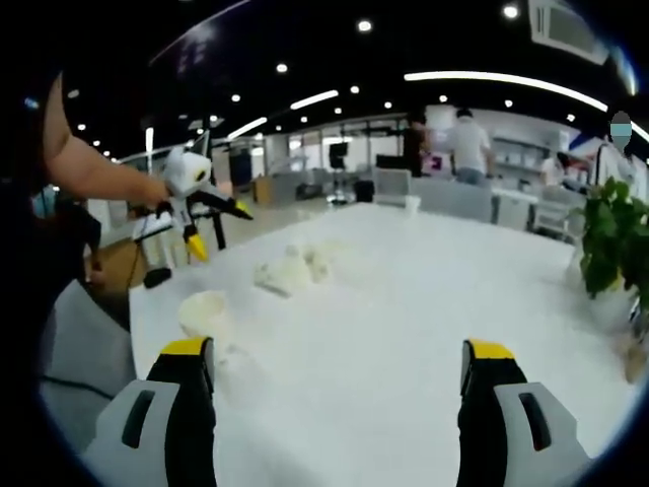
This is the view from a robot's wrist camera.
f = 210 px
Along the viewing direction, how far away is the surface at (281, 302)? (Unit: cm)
It's roughly 39 cm from the lens.
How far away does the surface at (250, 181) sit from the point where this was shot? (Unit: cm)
Roughly 567 cm from the viewpoint.
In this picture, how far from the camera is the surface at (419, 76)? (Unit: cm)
Its depth is about 247 cm.
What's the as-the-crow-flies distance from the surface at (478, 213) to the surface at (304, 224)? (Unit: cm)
Estimated: 83 cm.
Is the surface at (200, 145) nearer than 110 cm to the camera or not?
yes
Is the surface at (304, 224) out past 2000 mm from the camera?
no
